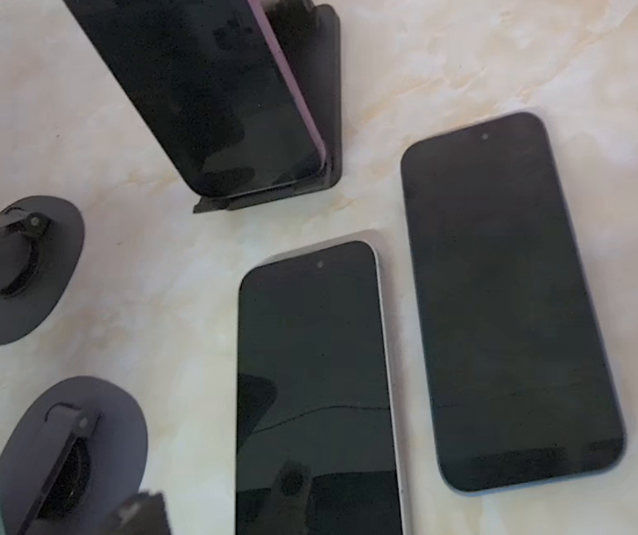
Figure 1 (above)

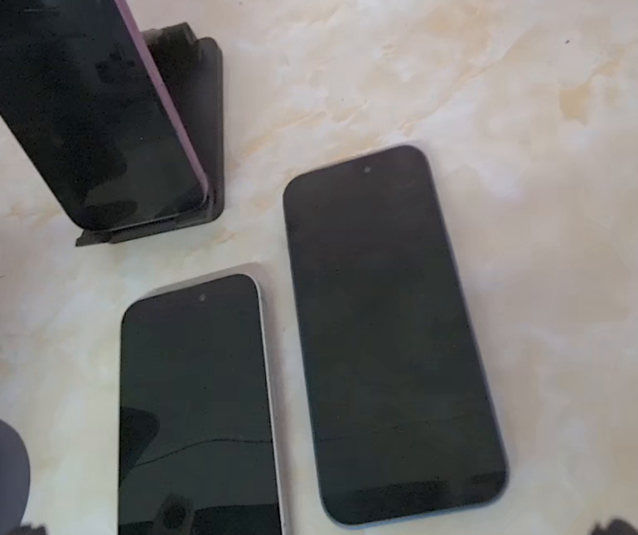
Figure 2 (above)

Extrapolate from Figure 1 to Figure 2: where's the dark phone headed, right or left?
left

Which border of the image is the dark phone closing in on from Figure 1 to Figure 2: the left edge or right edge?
left edge

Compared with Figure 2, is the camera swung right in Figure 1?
no

